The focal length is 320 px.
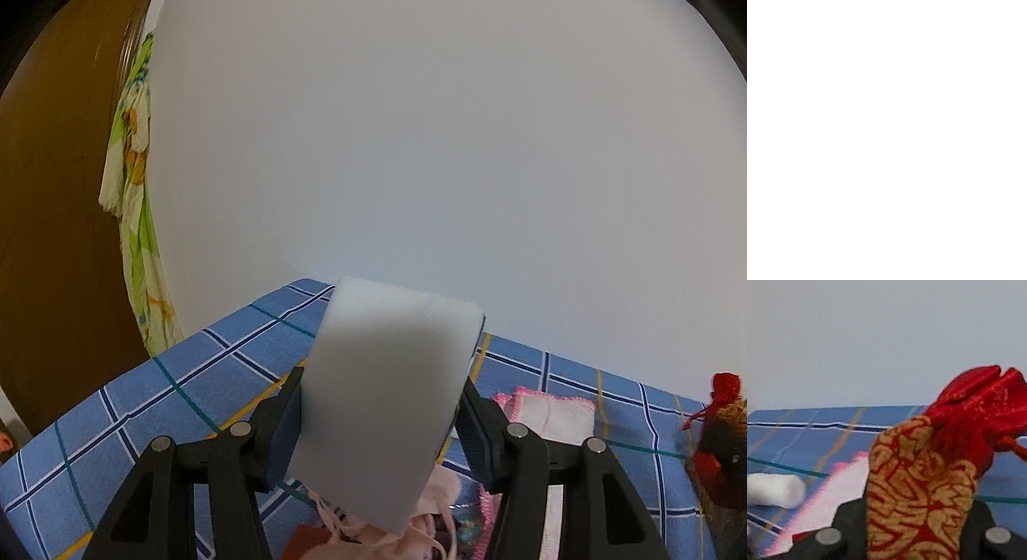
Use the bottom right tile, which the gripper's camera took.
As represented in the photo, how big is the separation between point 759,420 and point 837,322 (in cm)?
29.5

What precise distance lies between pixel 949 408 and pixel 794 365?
1.458ft

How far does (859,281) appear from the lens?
373 mm

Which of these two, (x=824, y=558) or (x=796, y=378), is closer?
(x=824, y=558)

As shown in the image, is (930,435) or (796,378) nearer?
(930,435)

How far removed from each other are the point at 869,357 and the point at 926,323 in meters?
0.10

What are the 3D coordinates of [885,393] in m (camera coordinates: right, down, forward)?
(-0.003, -0.038, 0.458)

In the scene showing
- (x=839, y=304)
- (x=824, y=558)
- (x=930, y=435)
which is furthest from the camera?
(x=839, y=304)

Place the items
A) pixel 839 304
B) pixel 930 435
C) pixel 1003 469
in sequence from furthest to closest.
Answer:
pixel 839 304
pixel 1003 469
pixel 930 435

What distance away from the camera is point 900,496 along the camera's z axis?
86 mm

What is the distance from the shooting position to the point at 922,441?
0.10 metres

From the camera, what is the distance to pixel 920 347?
39.3cm

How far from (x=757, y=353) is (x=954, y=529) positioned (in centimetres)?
52.7

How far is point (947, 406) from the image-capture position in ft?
0.35

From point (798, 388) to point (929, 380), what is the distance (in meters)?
0.24

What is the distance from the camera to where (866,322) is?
15.98 inches

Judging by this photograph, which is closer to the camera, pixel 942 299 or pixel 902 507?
pixel 902 507

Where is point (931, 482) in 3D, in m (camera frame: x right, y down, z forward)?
(0.013, 0.018, 0.089)

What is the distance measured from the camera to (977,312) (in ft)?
1.09

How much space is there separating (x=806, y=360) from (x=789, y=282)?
0.419ft

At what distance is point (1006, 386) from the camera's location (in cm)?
11.0

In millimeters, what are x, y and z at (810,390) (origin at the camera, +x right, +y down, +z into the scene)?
(-130, -48, 522)

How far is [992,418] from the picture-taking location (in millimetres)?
105
